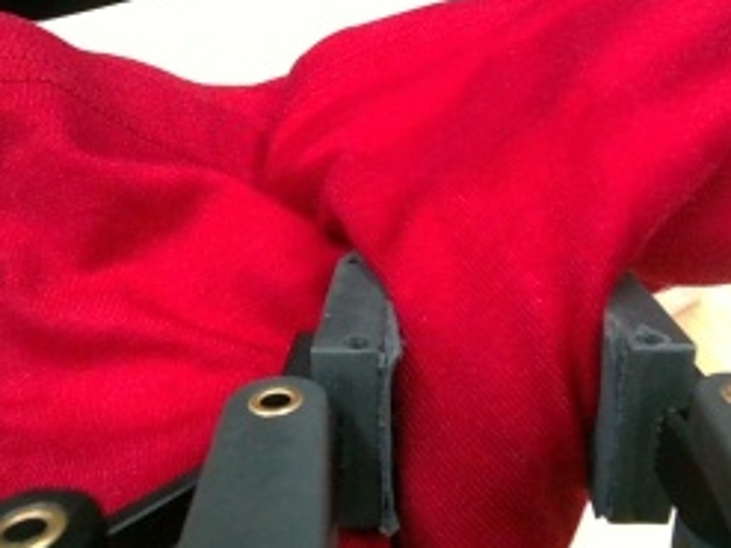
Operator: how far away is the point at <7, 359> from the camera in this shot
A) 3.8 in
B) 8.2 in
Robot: A
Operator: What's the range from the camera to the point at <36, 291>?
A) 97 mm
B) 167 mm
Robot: A
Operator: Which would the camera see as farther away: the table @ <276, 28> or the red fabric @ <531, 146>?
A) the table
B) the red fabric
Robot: A
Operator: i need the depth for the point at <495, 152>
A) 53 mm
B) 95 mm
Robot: B
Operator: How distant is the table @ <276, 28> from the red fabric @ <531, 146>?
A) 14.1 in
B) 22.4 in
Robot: A
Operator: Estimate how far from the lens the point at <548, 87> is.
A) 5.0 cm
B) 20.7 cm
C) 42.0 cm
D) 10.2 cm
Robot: D
